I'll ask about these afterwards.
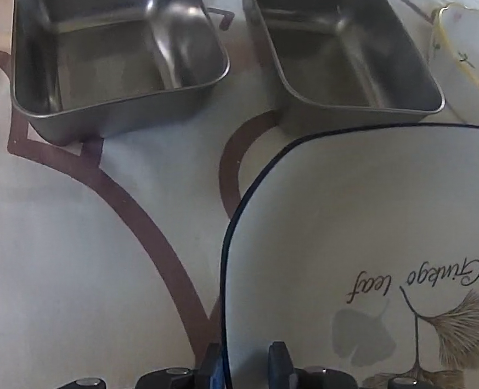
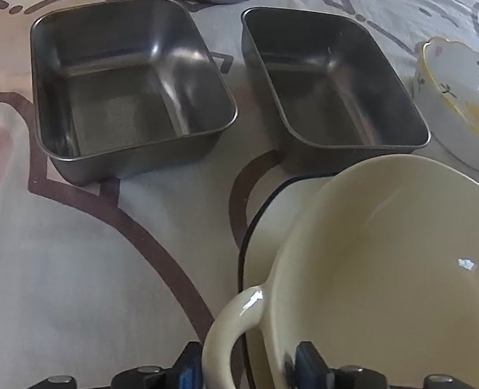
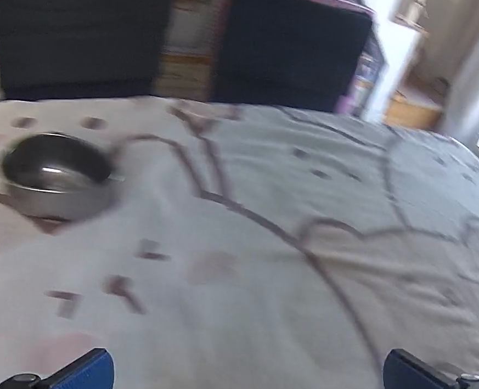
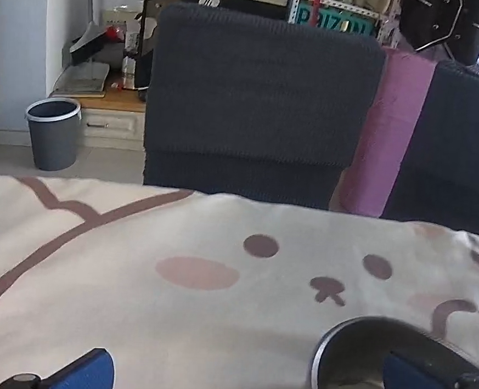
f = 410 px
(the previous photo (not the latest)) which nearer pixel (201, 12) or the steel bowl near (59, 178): The steel bowl near (59, 178).
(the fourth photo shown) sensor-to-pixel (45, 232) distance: 26 cm.
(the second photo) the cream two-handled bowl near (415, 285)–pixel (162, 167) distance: 16 cm.
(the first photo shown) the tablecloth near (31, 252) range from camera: 18 cm.
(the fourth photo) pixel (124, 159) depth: 182 cm.
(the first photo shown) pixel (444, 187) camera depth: 18 cm.
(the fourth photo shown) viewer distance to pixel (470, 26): 151 cm.
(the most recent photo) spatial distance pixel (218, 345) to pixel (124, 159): 171 cm.
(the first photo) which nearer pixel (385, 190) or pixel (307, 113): Pixel (385, 190).
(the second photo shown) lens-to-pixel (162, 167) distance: 24 cm.
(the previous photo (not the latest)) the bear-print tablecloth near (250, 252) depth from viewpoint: 38 cm.
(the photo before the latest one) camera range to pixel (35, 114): 48 cm.
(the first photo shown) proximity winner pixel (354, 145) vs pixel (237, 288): Pixel (237, 288).
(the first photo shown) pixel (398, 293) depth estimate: 18 cm.
